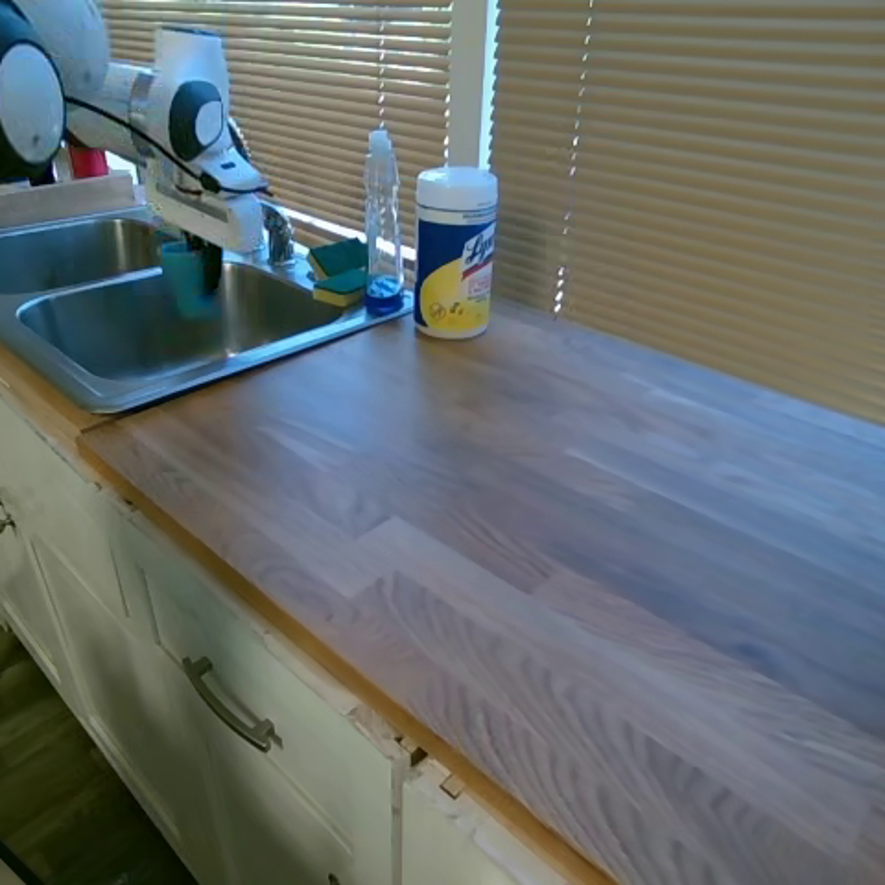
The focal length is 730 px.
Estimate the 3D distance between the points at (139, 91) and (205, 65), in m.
0.092
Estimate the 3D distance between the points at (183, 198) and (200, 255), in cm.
8.0
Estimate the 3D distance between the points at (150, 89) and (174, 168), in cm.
14.6
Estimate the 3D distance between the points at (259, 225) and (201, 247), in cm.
11.4
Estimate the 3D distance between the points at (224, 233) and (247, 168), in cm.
9.1
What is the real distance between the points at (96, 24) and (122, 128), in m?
0.216
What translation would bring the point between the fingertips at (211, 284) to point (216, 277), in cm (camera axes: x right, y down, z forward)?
1.1, -0.8, -1.2
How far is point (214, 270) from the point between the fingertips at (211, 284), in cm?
3.1
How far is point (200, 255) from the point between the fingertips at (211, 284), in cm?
5.0
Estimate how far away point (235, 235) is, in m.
0.925
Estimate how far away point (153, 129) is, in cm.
77.7
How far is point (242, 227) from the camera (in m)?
0.907
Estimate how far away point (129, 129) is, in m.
0.784
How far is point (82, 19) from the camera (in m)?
0.554
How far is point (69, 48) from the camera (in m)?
0.558
